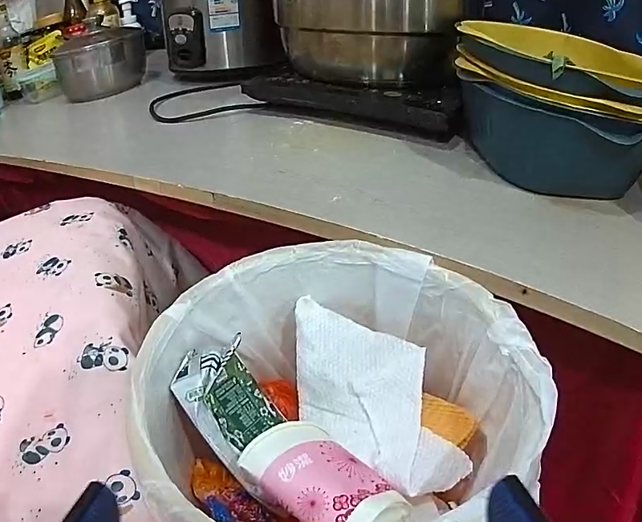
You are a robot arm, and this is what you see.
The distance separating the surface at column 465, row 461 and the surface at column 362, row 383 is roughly 95 mm.
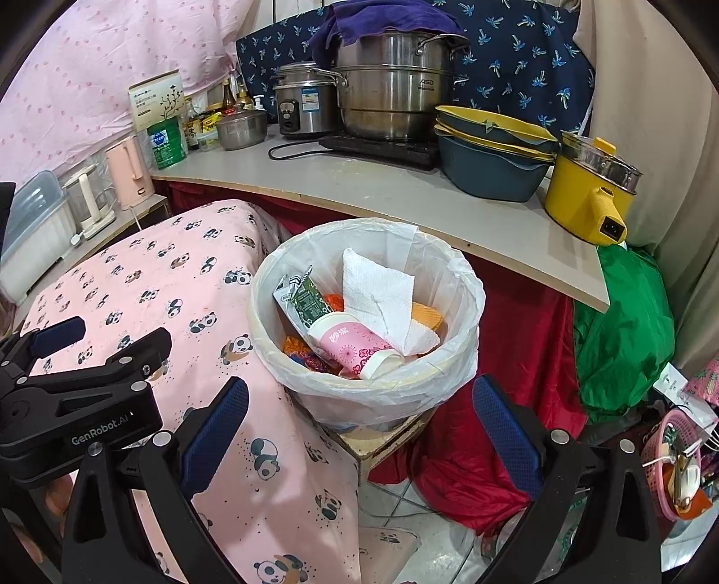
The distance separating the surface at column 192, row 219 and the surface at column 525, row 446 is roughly 576 mm.
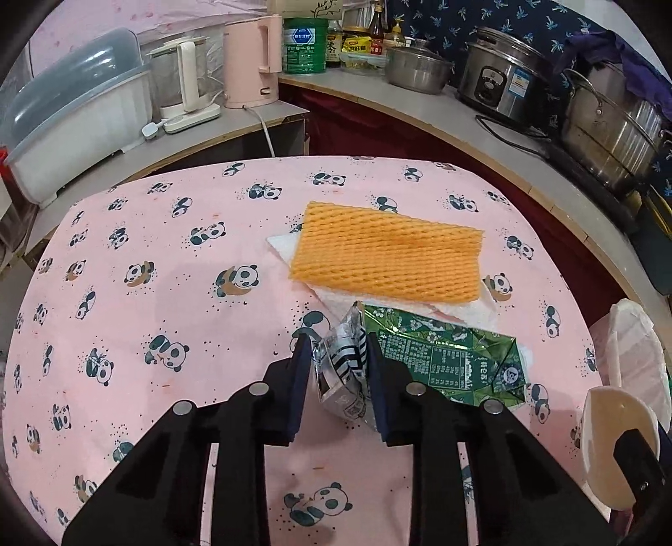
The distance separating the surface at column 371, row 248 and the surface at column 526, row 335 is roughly 151 mm.
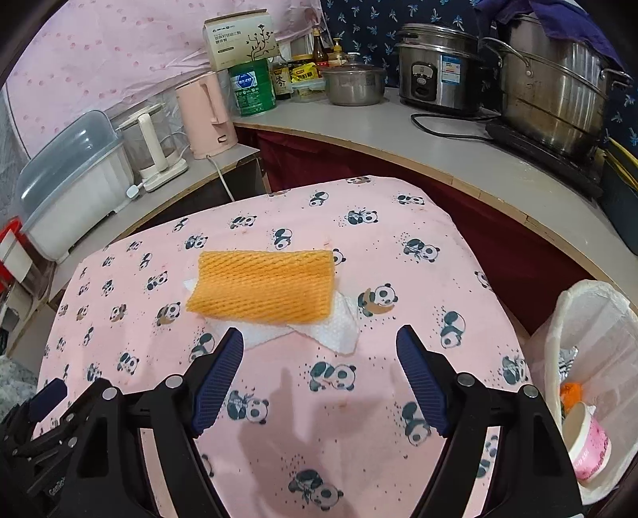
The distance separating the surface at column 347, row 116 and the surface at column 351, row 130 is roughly 113 mm.
